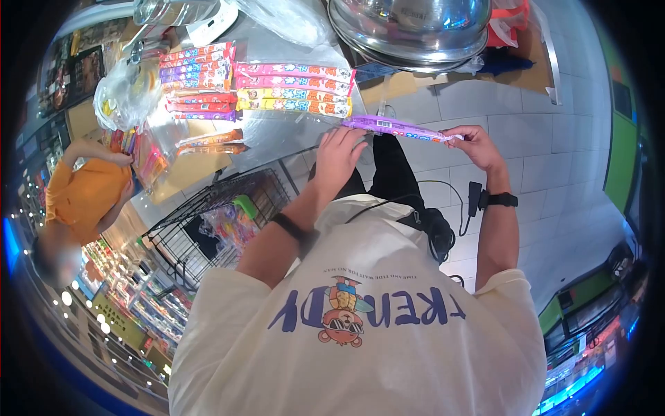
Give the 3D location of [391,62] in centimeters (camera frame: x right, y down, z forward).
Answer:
(10.9, -26.6, 30.4)

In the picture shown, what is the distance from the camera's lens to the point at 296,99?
1.360 feet

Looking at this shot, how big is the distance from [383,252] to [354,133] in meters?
0.229

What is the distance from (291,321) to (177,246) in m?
1.146

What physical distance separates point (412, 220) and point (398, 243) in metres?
0.121

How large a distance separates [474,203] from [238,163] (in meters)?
0.619

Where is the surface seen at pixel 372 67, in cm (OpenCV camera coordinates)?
(10.2, -34.7, 42.6)

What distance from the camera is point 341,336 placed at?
195 mm

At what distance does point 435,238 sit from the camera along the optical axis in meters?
0.458

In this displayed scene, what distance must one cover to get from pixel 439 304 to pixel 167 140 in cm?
86.7

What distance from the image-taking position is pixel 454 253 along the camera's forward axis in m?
1.837

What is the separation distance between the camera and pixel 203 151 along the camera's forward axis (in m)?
0.549

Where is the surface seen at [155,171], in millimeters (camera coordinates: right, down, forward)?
(-726, -162, 652)

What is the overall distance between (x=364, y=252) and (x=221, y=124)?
0.510m

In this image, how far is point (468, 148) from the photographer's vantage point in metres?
0.367

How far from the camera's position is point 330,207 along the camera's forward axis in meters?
0.541

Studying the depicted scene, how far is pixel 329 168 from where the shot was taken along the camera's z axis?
1.320 feet

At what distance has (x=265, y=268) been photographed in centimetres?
31.7
